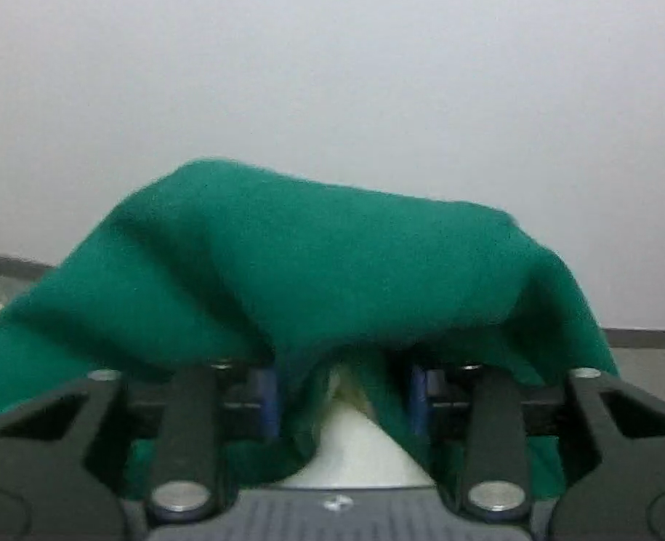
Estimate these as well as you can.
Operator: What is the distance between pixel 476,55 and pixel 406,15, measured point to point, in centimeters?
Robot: about 17.9cm
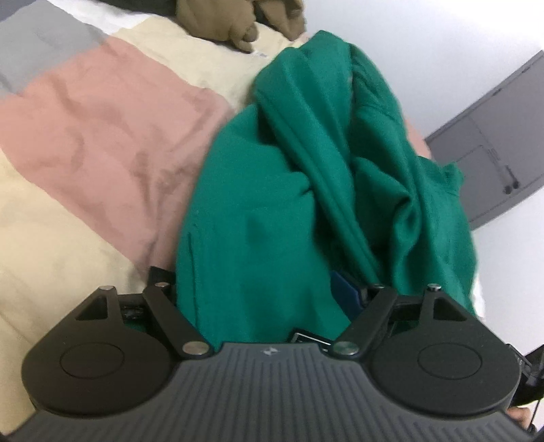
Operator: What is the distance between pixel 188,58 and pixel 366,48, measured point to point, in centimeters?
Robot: about 156.9cm
